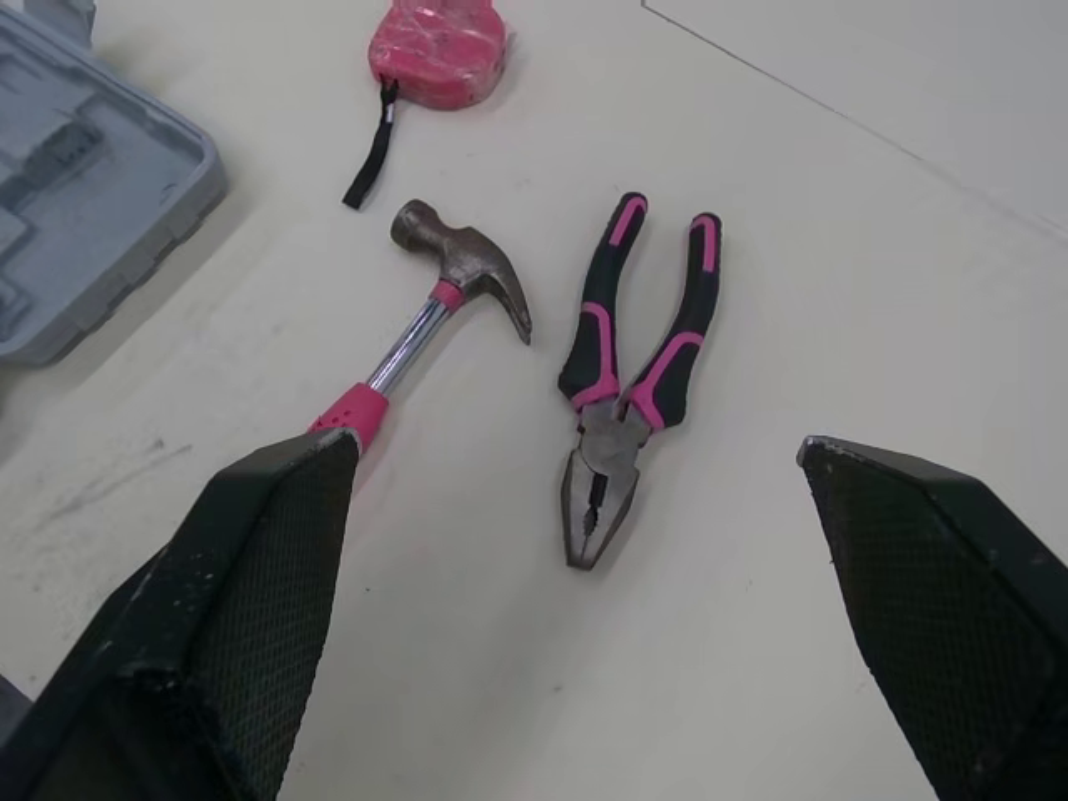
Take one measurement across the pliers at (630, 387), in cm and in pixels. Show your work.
Actual size ≈ 4.7 cm
Edges: (563, 369), (687, 403)
Size in the image = √((687 − 563)² + (403 − 369)²) = 129 px
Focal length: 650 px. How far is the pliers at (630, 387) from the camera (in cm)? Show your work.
Depth = focal length × actual size / size in the image = 650 × 4.7 / 129 = 23.7 cm
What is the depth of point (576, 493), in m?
0.225
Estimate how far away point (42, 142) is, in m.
0.257
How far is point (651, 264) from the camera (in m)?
0.266
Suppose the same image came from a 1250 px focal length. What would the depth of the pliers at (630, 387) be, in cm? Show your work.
Depth = focal length × actual size / size in the image = 1250 × 4.7 / 129 = 45.5 cm
